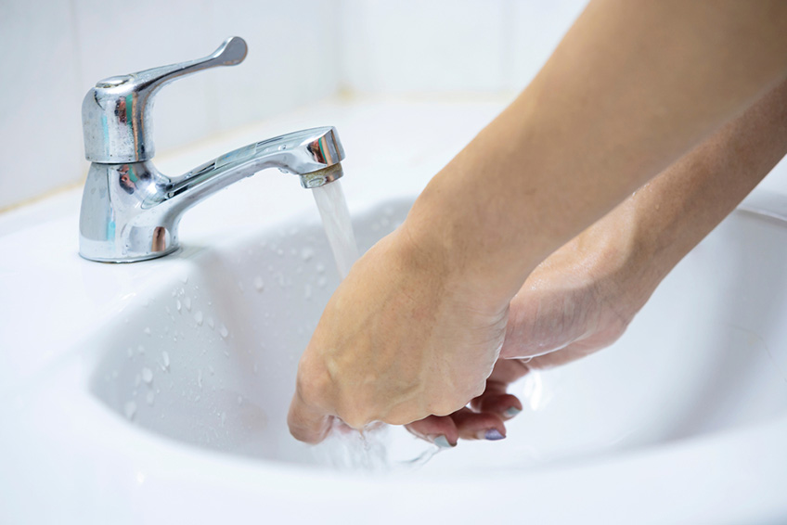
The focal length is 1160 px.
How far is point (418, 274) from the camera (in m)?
0.639
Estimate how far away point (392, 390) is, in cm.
68.9
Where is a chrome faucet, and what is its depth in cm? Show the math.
Pixel: (157, 197)
Endpoints: (84, 187), (333, 128)
Span in the image = √((333 − 84)² + (187 − 128)²) = 256 px
Physical span ≈ 16.4 cm
Distance from the camera = focal length × physical span ÷ span in the image = 1160 × 16.4 ÷ 256 = 74.3 cm
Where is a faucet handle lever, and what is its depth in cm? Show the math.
Pixel: (134, 105)
Endpoints: (85, 144), (238, 36)
Span in the image = √((238 − 85)² + (144 − 36)²) = 187 px
Physical span ≈ 11.7 cm
Distance from the camera = focal length × physical span ÷ span in the image = 1160 × 11.7 ÷ 187 = 72.6 cm
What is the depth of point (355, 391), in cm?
69.6
